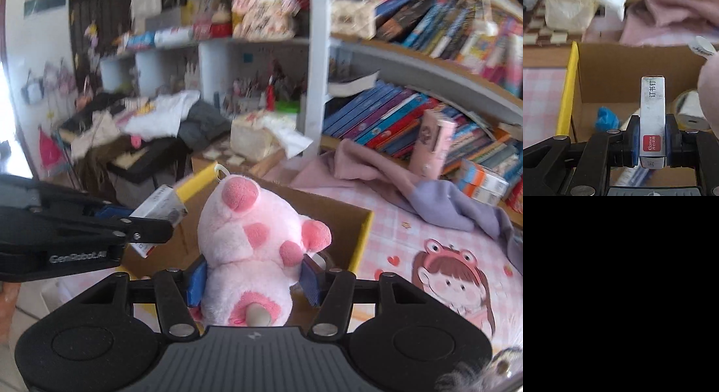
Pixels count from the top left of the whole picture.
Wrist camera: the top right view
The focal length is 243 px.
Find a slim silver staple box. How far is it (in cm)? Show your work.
Position in the image: (653, 114)
Endpoints: (639, 122), (665, 122)
Size in the image = 665 − 639 = 26 px
True size ≈ 1.4 cm
Depth = focal length × true size ÷ size in the image = 243 × 1.4 ÷ 26 = 13.1 cm
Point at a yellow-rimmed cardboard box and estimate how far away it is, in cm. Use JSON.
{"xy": [568, 84], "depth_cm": 24.8}
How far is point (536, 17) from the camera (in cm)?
49.5
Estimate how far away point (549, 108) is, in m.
0.360
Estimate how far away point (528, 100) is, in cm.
36.5
